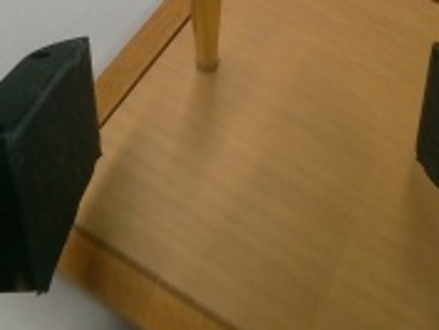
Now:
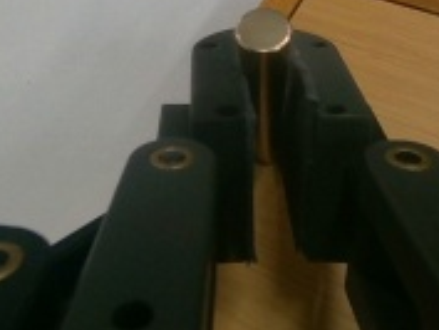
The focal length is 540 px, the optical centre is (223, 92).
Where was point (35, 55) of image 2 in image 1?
[28, 6]
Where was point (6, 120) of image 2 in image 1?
[3, 53]
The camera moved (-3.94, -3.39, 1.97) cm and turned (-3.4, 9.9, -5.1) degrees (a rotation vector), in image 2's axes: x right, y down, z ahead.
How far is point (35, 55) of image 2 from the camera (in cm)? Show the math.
In image 1: (28, 6)
Lens distortion: small
Corrected for the turn = (28, 6) rotated by (3.4, -9.9, 5.1) degrees = (-78, -59)
Disparity in y = -59 - 55 = -114 px
Pixels from centre = -59 - 92 = -151 px
Depth = (focal length * move down - pixels from centre * move ahead) / disparity = (540 * (-3.39) - (-151) * 1.97) / (-114) = (-1830.6 - (-297.47)) / (-114) = -1533.13 / (-114) = 13.4 cm
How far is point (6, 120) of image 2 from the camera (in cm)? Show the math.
In image 1: (3, 53)
Lens distortion: small
Corrected for the turn = (3, 53) rotated by (3.4, -9.9, 5.1) degrees = (-111, -10)
Disparity in y = -10 - 120 = -130 px
Pixels from centre = -10 - 92 = -102 px
Depth = (focal length * move down - pixels from centre * move ahead) / disparity = (540 * (-3.39) - (-102) * 1.97) / (-130) = (-1830.6 - (-200.94)) / (-130) = -1629.66 / (-130) = 12.5 cm
